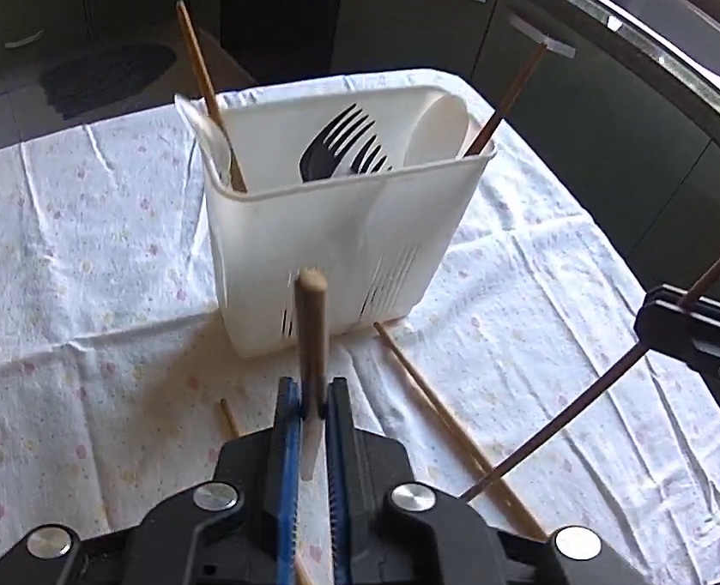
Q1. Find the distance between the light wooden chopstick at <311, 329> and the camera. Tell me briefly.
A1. Looks like 10.3 cm.

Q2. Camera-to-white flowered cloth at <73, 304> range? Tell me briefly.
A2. It's 33.8 cm away.

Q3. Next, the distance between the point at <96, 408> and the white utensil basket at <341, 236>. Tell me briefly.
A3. 19.3 cm

